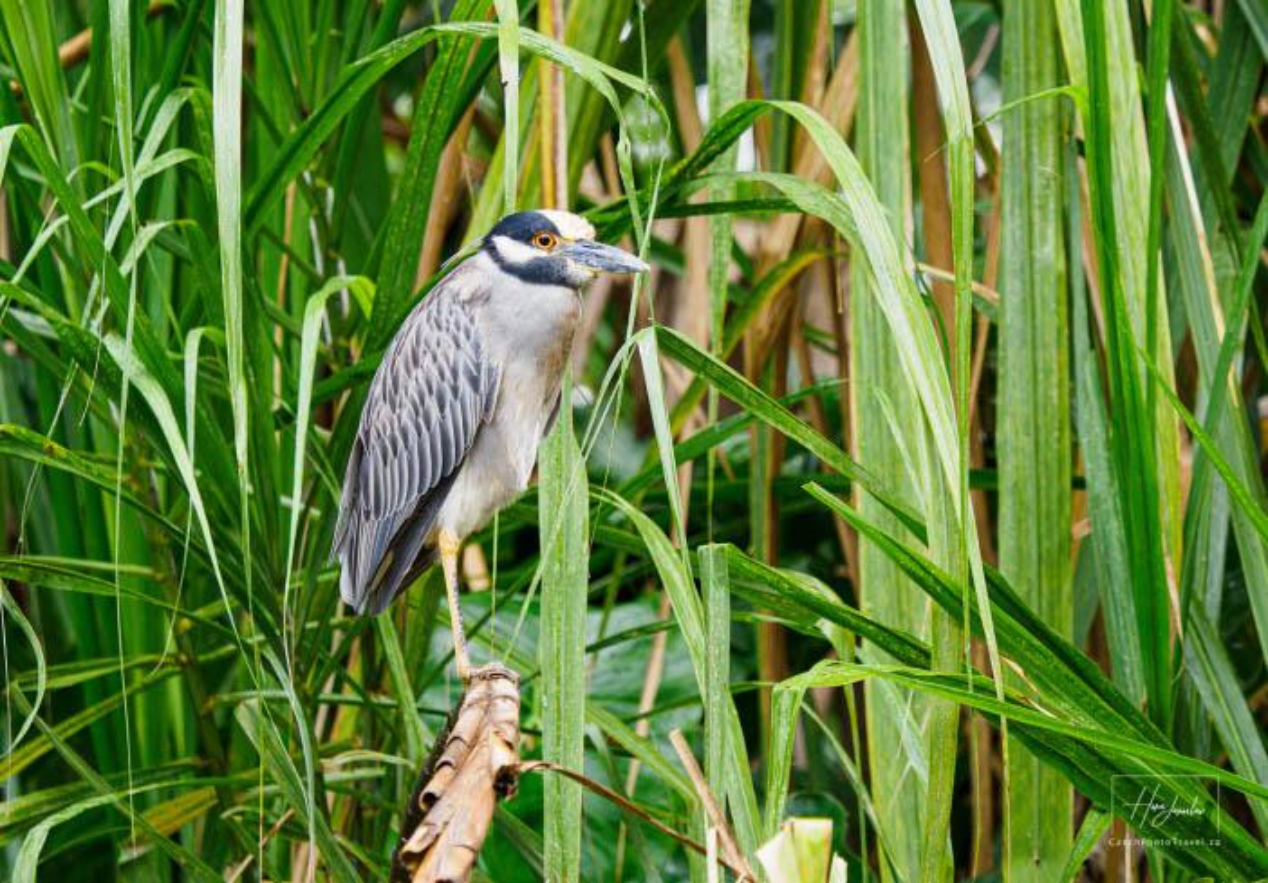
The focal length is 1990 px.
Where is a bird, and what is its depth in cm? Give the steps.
Pixel: (465, 405)
Opposite edges: (360, 611), (562, 213)
Span in pixels = √((562 - 360)² + (611 - 213)²) = 446 px
Real span ≈ 35.0 cm
Distance = focal length · real span / span in pixels = 1990 · 35.0 / 446 = 156.2 cm
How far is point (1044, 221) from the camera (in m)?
1.384
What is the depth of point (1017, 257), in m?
1.382
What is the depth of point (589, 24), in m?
1.404
